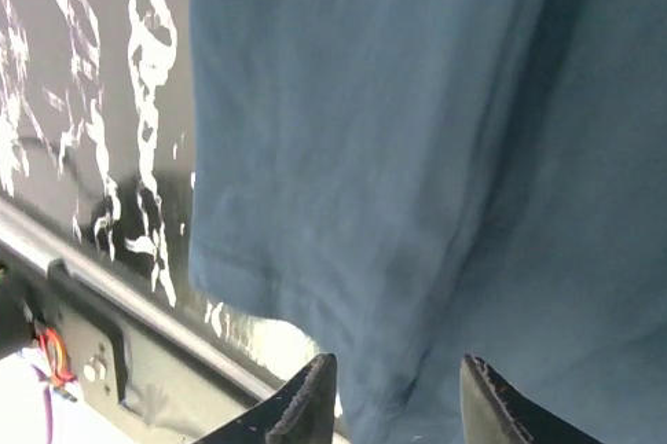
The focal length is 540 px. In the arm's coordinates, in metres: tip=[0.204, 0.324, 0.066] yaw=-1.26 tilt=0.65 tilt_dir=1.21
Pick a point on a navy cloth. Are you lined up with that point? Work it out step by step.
Navy cloth: pixel (554, 171)
Where the gripper would land if lowered vertically: (475, 292)
Gap right in the image ≈ 0.023 m
Gap up in the image ≈ 0.046 m
Image right, in the arm's axes = (cos(yaw), sin(yaw)) = (cos(-1.26), sin(-1.26)) = (0.306, -0.952)
Image up, in the arm's axes = (-sin(yaw), cos(yaw)) = (0.952, 0.306)
Move = gap right · image right + gap up · image up = 0.023 · (0.306, -0.952) + 0.046 · (0.952, 0.306) = (0.051, -0.008) m
Target = tip + move = (0.204, 0.324) + (0.051, -0.008) = (0.255, 0.316) m
Distance to move = √(0.051² + (-0.008)²) = 0.052 m
Lined up (within 0.02 m)? 0.052 ≥ 0.02, so no
